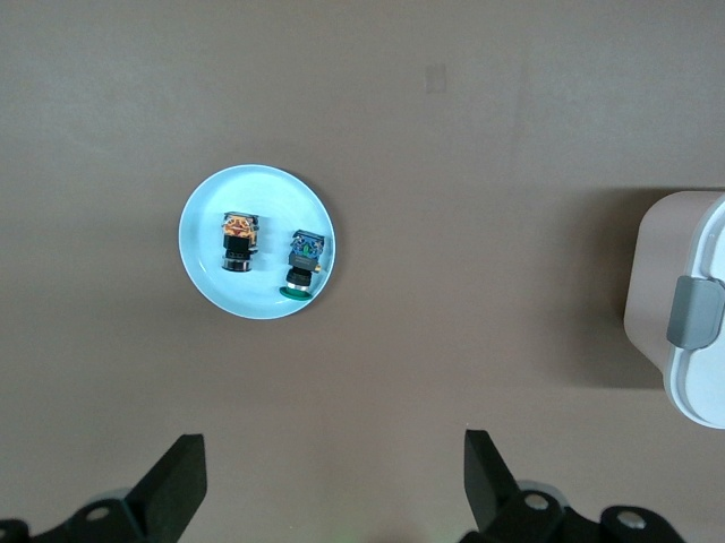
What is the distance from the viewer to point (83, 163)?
51.2 cm

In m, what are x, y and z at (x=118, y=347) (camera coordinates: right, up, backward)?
(-0.325, -0.094, -0.572)

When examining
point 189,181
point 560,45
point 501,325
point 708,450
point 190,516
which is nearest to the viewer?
point 190,516

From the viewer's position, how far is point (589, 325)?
54.3 centimetres

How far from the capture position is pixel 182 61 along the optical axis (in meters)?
0.48

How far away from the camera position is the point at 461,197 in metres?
0.51

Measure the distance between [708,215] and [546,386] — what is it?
0.28 m

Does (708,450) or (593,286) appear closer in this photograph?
(593,286)

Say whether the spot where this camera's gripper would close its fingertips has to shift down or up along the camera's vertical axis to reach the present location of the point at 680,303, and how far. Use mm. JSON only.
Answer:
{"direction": "up", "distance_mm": 38}

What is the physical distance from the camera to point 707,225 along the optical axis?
36.3 cm

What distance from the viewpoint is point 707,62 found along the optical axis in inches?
18.20

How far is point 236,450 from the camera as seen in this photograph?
608 millimetres

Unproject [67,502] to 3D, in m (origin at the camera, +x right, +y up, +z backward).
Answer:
(-0.440, -0.334, -0.641)

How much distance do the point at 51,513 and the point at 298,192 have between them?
60.8 centimetres

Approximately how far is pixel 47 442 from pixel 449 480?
1.865 feet

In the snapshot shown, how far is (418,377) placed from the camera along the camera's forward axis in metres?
0.57

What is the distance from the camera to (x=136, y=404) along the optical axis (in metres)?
0.59

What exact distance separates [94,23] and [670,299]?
2.133ft

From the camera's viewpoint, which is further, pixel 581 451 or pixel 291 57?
pixel 581 451

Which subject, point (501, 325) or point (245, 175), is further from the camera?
point (501, 325)

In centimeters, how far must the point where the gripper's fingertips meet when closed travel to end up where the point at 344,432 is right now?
45.6

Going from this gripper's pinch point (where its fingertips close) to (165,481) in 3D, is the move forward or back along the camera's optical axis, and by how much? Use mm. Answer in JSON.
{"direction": "back", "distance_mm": 45}

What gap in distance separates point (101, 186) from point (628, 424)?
0.73 metres

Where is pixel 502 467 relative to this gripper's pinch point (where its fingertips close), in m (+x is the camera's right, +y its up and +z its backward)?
(0.049, 0.008, 0.040)

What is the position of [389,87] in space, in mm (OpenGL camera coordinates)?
(25, 207, -479)

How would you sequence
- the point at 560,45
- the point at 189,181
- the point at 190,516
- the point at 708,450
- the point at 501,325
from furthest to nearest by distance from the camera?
1. the point at 708,450
2. the point at 501,325
3. the point at 189,181
4. the point at 560,45
5. the point at 190,516

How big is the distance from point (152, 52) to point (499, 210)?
0.43 m
